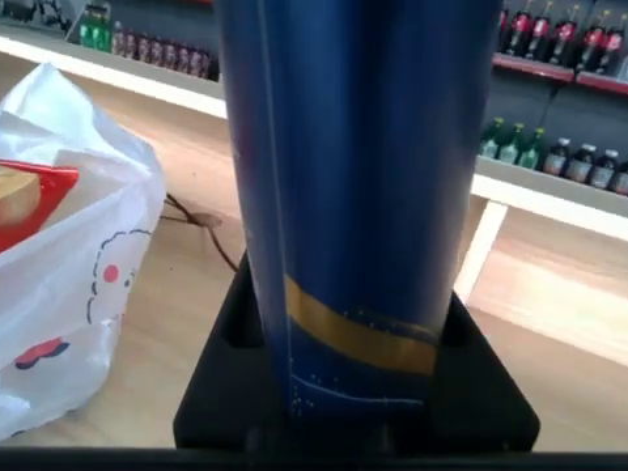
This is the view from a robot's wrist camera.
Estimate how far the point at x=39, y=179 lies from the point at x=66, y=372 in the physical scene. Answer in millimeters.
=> 116 mm
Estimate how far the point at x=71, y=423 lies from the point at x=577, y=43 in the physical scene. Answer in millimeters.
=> 1942 mm
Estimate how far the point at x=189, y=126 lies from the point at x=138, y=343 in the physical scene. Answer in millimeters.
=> 332 mm
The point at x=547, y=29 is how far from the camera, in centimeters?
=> 161.1 cm
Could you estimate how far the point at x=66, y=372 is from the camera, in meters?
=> 0.228 m
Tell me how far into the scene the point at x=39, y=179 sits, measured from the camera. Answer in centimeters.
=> 25.4 cm
